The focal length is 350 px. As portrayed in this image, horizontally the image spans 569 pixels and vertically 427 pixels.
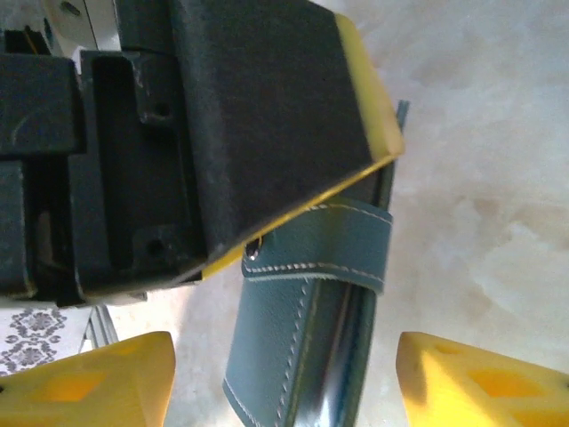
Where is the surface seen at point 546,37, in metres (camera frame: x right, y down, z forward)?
(0.103, -0.071, 0.137)

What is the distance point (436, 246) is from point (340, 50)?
10.9 centimetres

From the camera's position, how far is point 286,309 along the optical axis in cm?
8.5

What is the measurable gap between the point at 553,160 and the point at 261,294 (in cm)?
11.7

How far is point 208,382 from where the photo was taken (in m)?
0.27

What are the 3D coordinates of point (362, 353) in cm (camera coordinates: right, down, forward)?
(1.8, 3.2, 8.1)

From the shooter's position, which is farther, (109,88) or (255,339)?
(255,339)

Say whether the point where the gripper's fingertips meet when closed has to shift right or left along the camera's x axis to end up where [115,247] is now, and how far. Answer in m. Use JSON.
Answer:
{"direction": "left", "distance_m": 0.029}

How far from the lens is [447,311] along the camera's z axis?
0.471ft

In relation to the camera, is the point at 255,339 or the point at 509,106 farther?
the point at 509,106

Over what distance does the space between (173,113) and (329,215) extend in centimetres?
3.9

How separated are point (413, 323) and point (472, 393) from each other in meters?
0.10

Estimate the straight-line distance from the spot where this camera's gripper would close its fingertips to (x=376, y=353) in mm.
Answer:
88

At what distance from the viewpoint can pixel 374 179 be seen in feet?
0.28

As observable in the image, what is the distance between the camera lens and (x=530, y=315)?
0.12 meters

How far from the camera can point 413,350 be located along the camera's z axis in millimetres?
83

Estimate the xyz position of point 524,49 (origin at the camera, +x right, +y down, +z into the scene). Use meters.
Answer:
(0.099, -0.069, 0.142)

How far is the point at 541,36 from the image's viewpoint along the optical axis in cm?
13.8

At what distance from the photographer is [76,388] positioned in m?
0.07

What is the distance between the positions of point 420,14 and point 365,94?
0.15 m

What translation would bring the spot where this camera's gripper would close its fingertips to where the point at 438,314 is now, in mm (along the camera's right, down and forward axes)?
(64, 6, 53)

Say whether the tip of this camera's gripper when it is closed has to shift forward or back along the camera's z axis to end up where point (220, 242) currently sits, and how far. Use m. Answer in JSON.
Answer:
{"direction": "back", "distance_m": 0.036}

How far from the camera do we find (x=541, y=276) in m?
0.12

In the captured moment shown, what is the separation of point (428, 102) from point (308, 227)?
0.414ft

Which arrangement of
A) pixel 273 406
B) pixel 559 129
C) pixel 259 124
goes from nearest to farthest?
pixel 259 124
pixel 273 406
pixel 559 129

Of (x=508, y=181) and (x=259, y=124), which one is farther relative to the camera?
(x=508, y=181)

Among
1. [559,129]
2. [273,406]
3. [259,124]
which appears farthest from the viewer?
[559,129]
